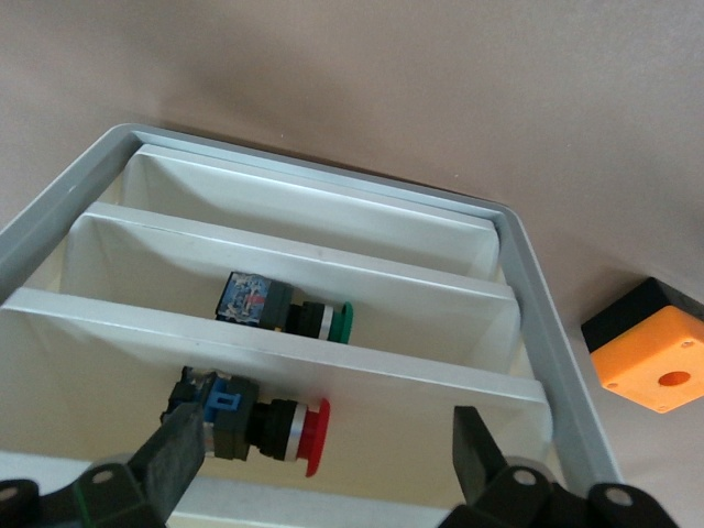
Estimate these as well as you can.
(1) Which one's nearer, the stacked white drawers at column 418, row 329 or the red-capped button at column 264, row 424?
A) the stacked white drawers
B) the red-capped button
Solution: B
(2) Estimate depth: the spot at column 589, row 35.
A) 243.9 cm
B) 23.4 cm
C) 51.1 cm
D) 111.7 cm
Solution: B
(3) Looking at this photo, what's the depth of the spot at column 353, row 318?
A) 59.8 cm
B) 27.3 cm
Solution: B
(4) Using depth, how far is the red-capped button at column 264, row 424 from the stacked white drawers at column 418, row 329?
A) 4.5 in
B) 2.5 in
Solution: A
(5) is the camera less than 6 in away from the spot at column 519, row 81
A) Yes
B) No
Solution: B
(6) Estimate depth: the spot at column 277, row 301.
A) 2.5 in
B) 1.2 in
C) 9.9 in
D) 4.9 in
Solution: C
